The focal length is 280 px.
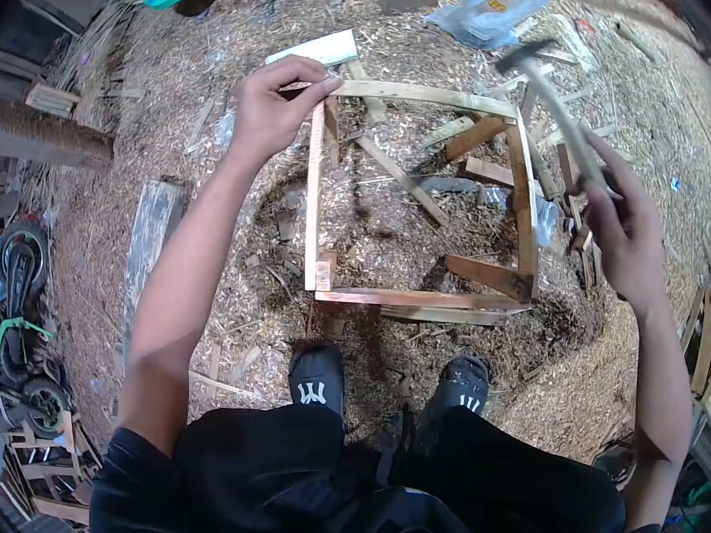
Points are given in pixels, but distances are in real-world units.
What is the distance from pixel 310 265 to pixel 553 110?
10.49 inches

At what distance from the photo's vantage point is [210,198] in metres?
0.250

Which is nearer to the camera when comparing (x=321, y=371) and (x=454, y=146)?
(x=454, y=146)

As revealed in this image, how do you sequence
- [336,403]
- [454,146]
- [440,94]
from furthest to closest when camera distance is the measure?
1. [336,403]
2. [454,146]
3. [440,94]

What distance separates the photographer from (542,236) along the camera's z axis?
0.412 m

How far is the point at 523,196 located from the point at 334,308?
37.6 cm

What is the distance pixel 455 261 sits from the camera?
0.462m

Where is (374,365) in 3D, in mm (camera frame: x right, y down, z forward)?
(37, 195, 532)

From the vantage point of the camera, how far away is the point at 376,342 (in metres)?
0.531

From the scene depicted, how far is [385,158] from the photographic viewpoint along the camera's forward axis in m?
0.484

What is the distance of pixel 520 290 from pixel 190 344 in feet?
1.193

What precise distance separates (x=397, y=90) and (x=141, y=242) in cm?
58.6

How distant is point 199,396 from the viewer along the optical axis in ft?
1.976

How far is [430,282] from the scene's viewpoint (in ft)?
1.657

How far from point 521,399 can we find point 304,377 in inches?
19.46

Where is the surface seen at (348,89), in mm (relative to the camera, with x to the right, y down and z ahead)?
(-7, -190, 260)

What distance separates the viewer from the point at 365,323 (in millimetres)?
530

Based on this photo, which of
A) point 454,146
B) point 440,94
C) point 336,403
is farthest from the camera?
point 336,403

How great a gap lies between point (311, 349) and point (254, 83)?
18.26 inches

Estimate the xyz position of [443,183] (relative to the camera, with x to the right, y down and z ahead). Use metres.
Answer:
(0.163, -0.155, 0.493)

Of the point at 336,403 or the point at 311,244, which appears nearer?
the point at 311,244

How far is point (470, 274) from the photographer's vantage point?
40.2 centimetres
